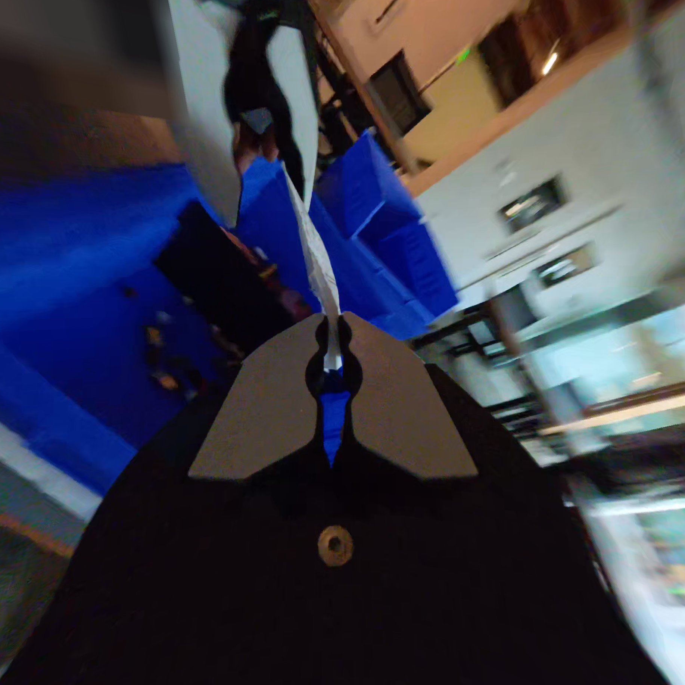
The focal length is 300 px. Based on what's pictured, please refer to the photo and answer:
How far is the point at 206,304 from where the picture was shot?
0.264 metres

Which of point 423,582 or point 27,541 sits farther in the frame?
point 27,541

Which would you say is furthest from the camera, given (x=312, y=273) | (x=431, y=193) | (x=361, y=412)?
(x=431, y=193)

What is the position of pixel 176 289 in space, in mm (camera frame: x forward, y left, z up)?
(261, 146, 46)

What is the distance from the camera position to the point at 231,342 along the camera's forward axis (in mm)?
285

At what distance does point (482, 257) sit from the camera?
4775 millimetres

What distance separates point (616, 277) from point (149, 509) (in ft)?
20.299

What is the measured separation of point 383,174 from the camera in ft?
1.947

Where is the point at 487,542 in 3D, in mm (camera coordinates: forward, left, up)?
(51, -24, -33)

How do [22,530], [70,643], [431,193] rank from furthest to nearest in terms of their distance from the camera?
[431,193], [22,530], [70,643]

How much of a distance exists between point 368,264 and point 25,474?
1.185 feet

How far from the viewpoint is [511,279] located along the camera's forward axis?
4.871m

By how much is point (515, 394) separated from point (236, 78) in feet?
18.261

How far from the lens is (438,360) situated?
308.3 cm

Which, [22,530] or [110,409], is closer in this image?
[22,530]

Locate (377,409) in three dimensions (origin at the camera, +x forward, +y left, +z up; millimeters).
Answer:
(80, -9, -18)

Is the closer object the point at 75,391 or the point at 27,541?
the point at 27,541

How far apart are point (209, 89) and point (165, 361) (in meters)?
0.179

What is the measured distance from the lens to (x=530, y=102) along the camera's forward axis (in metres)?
4.057

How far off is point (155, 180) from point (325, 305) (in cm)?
13.1

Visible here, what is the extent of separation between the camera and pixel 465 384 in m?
3.531

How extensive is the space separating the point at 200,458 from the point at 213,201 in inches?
5.41

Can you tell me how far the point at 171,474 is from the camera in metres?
0.063
